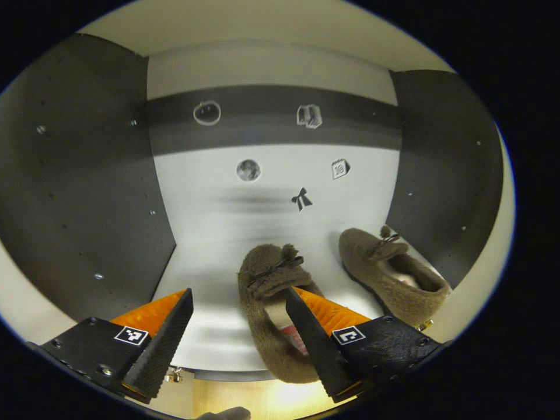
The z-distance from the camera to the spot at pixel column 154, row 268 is 237 millimeters.
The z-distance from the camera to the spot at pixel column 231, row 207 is 321 millimeters.
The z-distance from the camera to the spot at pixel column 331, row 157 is 310 millimeters.
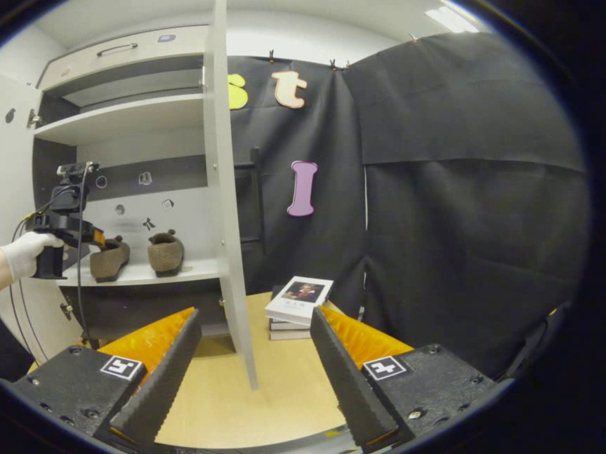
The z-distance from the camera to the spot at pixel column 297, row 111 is 1018 millimeters.
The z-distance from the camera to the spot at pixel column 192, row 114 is 476 millimeters.
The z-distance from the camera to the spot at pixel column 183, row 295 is 645 millimeters.
